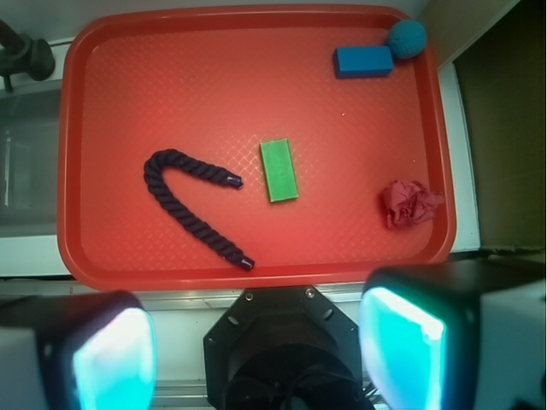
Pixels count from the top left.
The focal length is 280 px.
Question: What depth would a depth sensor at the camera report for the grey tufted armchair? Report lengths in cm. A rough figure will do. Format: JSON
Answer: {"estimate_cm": null}

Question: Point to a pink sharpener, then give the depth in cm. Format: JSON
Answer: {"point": null, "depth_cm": null}

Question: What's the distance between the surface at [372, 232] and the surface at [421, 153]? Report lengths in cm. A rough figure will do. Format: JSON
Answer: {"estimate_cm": 11}

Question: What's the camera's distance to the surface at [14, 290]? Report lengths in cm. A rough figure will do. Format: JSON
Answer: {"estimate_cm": 30}

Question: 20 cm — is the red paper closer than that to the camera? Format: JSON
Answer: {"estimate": false}

